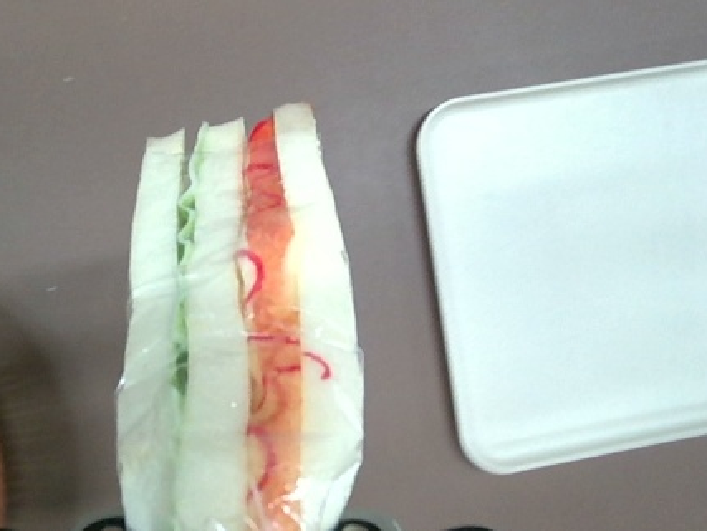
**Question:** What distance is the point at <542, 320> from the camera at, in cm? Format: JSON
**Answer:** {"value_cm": 47.2}

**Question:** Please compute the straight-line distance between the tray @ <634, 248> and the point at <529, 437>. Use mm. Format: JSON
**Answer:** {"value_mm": 156}

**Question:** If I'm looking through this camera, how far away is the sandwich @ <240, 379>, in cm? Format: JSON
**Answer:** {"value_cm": 12.3}

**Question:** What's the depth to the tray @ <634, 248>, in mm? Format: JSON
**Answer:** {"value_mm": 481}

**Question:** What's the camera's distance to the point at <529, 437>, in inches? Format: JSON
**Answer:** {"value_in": 18.6}

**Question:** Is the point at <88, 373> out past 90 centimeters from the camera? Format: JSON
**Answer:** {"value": false}

